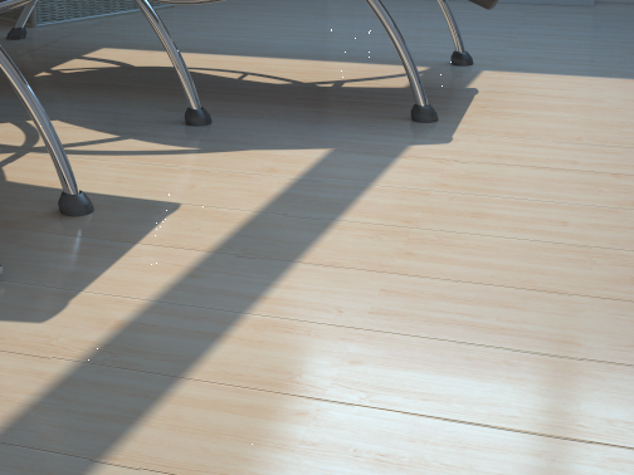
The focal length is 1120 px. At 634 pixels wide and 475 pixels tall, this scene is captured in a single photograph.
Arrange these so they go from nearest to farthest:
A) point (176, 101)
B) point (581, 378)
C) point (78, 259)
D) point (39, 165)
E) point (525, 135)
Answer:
point (581, 378) < point (78, 259) < point (39, 165) < point (525, 135) < point (176, 101)

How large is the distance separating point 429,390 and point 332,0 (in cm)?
364

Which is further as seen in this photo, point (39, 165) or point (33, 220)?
point (39, 165)

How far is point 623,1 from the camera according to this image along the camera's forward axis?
198 inches

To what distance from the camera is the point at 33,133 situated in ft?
9.77

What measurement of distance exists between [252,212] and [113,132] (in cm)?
75

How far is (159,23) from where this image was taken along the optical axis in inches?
119

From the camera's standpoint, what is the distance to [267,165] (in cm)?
274

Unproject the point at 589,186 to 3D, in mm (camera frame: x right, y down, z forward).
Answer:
(622, -119, 2612)

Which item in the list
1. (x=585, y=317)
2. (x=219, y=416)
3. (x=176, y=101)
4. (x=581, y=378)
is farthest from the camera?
(x=176, y=101)

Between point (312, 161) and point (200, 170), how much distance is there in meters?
0.28

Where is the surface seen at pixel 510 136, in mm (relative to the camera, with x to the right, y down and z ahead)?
(510, -270, 2998)

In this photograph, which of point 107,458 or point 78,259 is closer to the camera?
point 107,458

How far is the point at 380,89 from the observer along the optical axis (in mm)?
3478

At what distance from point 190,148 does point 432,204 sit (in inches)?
27.9

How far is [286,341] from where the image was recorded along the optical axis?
1.84 metres

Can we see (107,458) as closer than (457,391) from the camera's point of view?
Yes

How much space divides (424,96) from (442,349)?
55.8 inches

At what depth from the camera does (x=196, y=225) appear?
234cm

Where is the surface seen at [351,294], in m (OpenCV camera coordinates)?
(0.06, 0.10, 2.02)

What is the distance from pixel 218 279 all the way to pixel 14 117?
4.37 ft

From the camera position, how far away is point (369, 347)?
72.0 inches

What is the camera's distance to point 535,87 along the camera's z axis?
3.52 m
